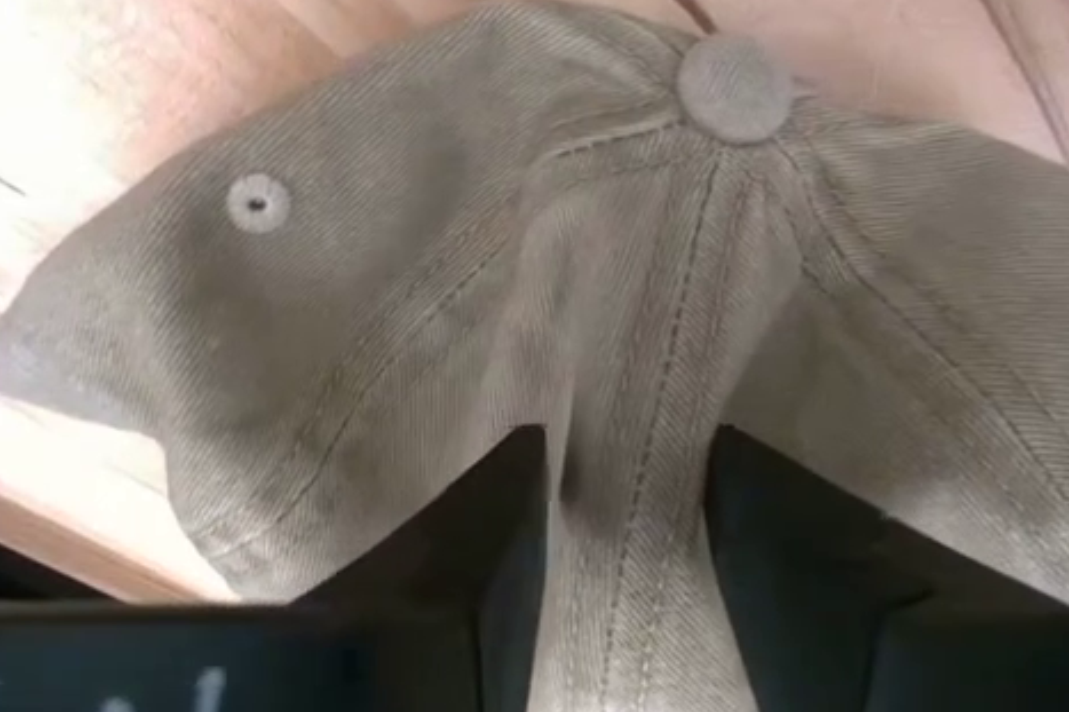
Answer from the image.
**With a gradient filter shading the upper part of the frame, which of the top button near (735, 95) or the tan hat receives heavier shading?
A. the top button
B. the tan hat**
A

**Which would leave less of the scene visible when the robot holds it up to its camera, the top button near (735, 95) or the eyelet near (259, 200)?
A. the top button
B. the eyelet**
A

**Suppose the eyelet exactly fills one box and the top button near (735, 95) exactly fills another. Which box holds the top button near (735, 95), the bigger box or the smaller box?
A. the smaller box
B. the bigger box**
B

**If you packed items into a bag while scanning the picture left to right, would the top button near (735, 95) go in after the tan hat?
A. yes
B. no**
A

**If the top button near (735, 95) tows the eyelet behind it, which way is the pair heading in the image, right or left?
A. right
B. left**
A

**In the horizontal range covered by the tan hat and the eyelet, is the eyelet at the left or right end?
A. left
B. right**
A

